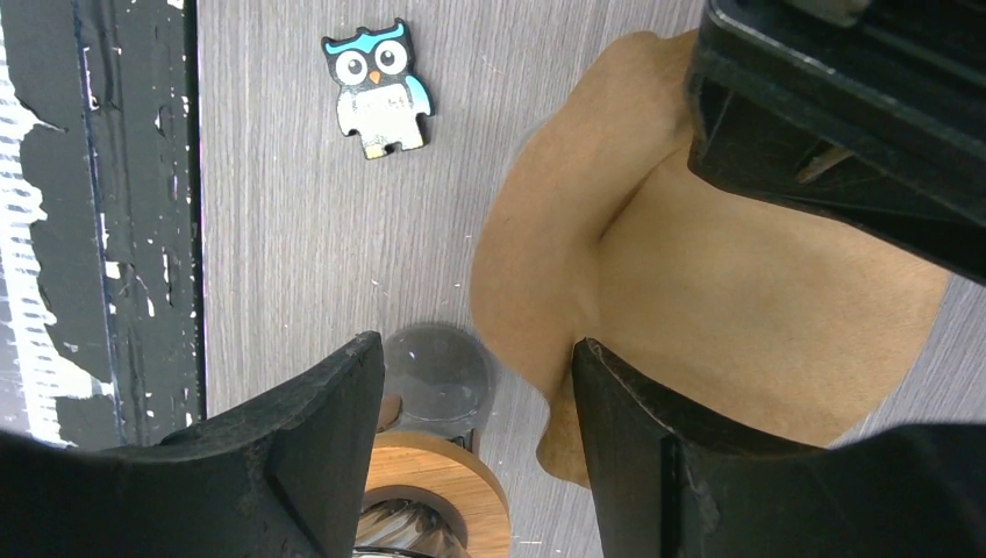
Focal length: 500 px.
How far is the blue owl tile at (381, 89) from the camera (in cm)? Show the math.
Physical size ≈ 4.8 cm
Opposite edges: (337, 100), (419, 80)
Size in the image = √((419 − 337)² + (100 − 80)²) = 84 px
Depth = focal length × physical size ÷ size in the image = 500 × 4.8 ÷ 84 = 28.6 cm
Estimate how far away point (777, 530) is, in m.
0.051
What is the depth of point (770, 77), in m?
0.065
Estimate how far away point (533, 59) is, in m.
0.294
